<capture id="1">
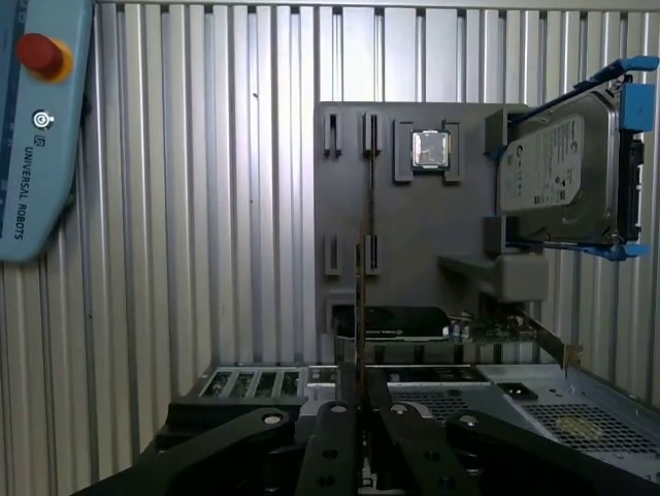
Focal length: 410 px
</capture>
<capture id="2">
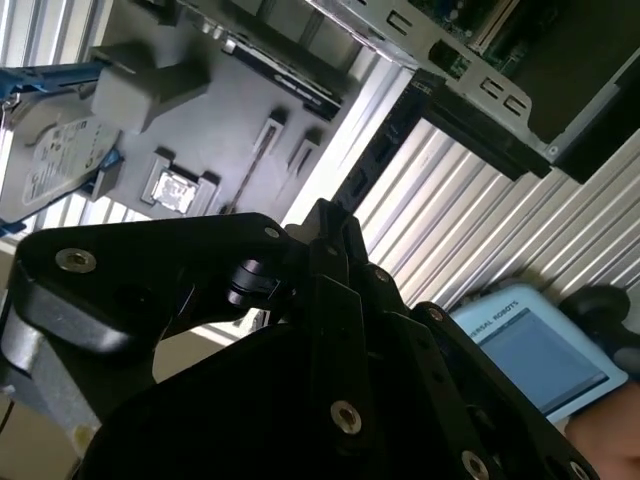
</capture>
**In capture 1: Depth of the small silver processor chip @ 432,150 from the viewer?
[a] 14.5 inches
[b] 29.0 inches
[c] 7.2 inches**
[a] 14.5 inches

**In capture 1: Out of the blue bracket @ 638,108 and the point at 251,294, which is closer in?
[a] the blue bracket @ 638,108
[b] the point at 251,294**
[a] the blue bracket @ 638,108

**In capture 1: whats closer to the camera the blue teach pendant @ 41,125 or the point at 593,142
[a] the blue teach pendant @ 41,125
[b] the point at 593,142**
[b] the point at 593,142

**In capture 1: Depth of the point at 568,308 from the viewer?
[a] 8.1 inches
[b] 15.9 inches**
[b] 15.9 inches

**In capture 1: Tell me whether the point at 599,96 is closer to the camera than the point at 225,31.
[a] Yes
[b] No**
[a] Yes

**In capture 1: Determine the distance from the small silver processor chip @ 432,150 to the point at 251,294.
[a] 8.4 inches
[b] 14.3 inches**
[a] 8.4 inches

